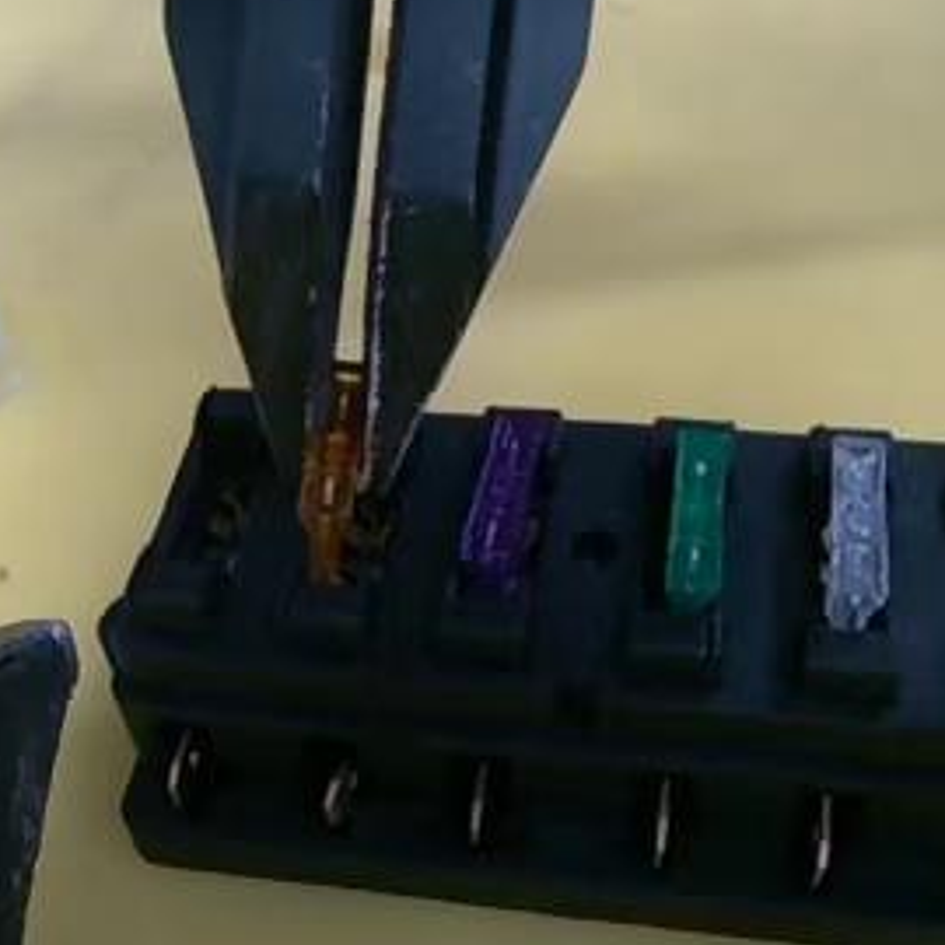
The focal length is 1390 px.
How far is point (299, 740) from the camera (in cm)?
14.3
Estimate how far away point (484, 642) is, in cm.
13.2
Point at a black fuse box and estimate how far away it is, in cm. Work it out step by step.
Location: (572, 743)
Edges: (580, 915), (610, 426)
Apparent size = sqrt((610 - 580)^2 + (915 - 426)^2) = 490 px
True size ≈ 5.1 cm
Depth = focal length * true size / apparent size = 1390 * 5.1 / 490 = 14.5 cm
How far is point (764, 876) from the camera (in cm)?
13.9
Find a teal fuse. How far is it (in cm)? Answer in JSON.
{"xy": [705, 446], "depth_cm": 14.3}
